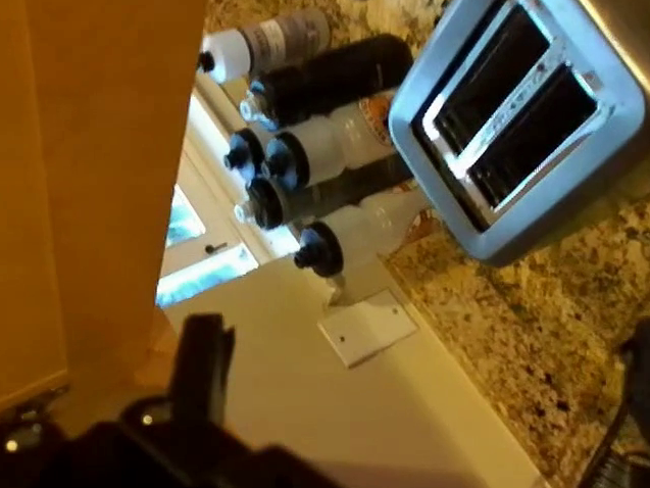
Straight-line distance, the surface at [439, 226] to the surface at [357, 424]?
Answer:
~262 millimetres
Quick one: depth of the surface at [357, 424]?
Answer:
~857 millimetres
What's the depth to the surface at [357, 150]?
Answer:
~885 millimetres
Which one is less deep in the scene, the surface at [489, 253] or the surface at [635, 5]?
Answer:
the surface at [635, 5]
